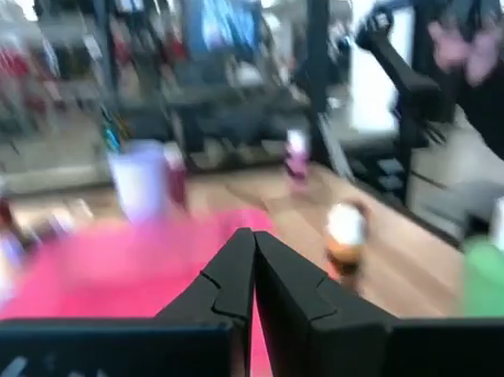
distance gripper fingertips→the purple cup at column 140, row 158 (m)? A rough figure will do.
Answer: Approx. 0.39 metres.
